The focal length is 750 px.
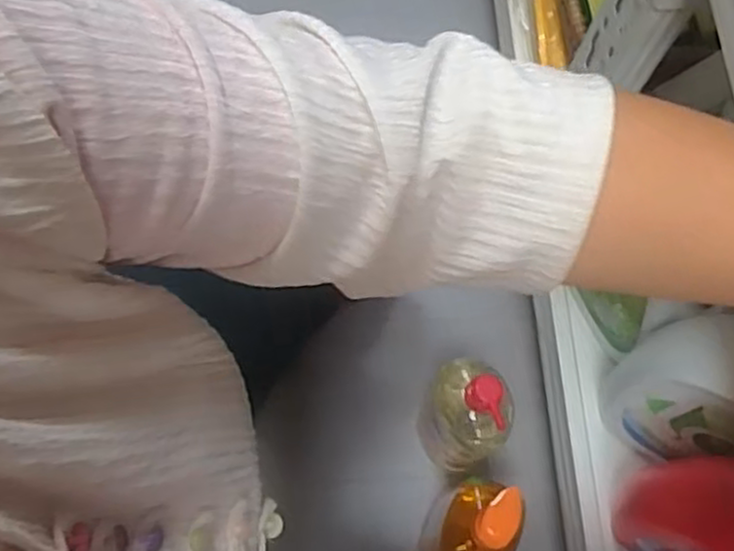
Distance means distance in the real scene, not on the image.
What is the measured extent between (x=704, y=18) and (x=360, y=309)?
50.0cm

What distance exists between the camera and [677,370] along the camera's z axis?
60.0 centimetres

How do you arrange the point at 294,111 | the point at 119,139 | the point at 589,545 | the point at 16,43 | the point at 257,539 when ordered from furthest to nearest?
the point at 589,545 > the point at 257,539 > the point at 294,111 > the point at 119,139 > the point at 16,43

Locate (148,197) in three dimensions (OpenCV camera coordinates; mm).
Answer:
(-71, -25, 242)

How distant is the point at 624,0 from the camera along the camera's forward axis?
591mm

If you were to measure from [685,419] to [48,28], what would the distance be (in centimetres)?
58.7

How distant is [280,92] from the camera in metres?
0.26

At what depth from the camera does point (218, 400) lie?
0.35 m

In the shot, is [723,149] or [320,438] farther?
[320,438]

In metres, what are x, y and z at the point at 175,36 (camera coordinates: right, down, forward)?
(-0.062, -0.077, 0.242)

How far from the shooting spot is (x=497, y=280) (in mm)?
327

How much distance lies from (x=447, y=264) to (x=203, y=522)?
6.30 inches

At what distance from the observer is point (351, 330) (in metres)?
0.95

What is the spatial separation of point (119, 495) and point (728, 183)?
26.2cm

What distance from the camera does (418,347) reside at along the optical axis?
0.95m

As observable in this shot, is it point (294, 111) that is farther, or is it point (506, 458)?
point (506, 458)

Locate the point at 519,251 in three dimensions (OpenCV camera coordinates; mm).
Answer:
(63, -10, 308)

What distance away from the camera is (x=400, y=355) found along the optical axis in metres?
0.95

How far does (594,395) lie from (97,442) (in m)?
0.59

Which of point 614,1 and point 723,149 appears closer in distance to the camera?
point 723,149

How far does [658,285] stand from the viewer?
313 millimetres

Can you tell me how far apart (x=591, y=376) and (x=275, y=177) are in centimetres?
57.6

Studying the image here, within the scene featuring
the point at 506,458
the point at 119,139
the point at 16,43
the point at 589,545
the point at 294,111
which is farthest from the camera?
the point at 506,458
